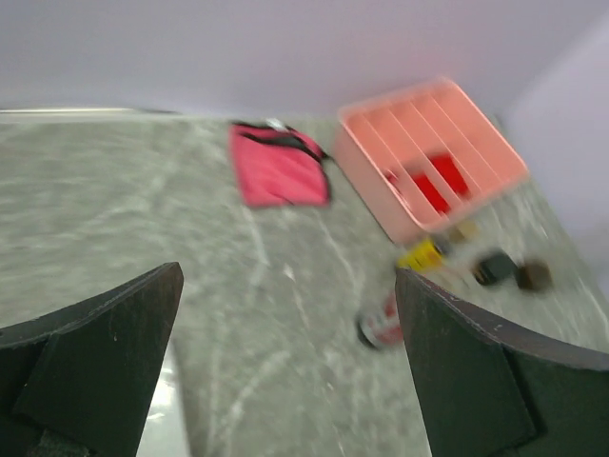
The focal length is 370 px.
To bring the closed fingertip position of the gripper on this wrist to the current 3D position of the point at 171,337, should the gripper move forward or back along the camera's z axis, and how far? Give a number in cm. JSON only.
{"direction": "forward", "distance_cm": 30.4}

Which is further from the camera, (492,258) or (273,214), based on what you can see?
(273,214)

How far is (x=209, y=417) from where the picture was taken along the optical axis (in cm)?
42.5

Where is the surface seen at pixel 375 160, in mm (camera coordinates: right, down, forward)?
(125, -122, 643)

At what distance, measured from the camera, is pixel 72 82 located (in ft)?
1.68

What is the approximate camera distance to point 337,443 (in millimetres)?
453

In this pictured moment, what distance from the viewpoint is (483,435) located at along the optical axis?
7.8cm

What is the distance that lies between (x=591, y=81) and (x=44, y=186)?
0.95m

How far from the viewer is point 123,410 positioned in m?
0.10

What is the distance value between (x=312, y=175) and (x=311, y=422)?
1.160 ft

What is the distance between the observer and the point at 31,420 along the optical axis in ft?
0.22

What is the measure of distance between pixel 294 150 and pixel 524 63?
1.668 ft

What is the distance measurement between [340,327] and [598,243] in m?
0.58

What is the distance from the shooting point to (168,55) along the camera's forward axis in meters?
0.52

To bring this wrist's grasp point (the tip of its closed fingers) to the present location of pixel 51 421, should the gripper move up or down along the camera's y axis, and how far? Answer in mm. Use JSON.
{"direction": "down", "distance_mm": 20}

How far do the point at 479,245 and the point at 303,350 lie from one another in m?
0.39

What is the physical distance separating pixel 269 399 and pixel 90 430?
0.40 meters

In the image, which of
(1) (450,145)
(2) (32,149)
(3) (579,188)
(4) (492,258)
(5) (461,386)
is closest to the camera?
(5) (461,386)

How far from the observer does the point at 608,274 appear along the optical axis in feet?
2.35

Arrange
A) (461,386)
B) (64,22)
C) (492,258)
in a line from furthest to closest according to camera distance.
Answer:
(64,22) > (492,258) > (461,386)

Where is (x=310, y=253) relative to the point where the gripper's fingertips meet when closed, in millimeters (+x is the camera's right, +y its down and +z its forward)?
(17, 17, 411)

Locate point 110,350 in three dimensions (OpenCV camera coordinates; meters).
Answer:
(-0.049, 0.031, 0.095)

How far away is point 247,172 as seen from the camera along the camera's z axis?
0.56 metres

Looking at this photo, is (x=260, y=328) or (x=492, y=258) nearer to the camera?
(x=492, y=258)

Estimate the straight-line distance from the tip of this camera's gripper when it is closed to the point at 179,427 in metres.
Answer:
0.28

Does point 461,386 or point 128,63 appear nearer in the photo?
point 461,386

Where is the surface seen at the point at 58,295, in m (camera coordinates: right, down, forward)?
(-0.290, 0.077, 0.436)
